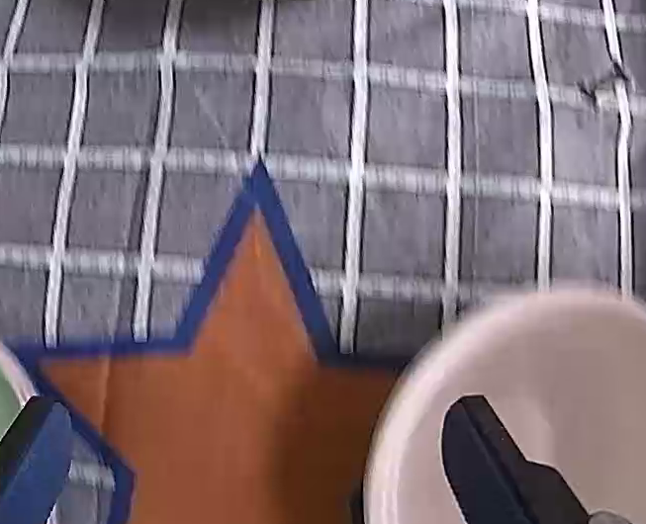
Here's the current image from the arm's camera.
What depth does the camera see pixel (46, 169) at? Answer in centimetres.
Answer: 27.3
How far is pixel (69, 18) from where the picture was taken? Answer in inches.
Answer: 10.7
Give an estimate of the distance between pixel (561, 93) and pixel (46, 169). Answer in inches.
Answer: 10.2
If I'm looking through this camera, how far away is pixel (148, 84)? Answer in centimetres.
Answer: 27.4
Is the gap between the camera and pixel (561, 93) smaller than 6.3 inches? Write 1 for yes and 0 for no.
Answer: 0
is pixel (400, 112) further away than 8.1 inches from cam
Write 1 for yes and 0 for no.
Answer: 1
